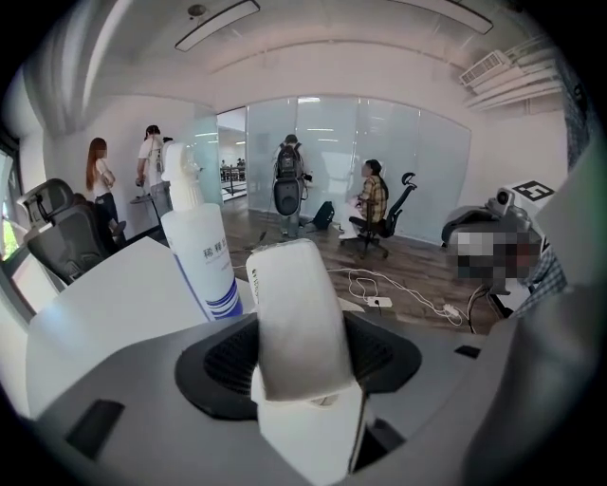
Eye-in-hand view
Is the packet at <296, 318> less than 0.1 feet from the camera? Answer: no
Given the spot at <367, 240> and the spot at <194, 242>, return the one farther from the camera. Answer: the spot at <367, 240>
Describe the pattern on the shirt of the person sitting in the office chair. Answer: Plaid (checked)
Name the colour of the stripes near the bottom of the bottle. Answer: Blue
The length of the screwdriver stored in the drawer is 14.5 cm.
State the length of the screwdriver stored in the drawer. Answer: 14.5 cm
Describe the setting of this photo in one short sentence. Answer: It is an indoor office-like room with glass panels, a wooden floor and white tables.
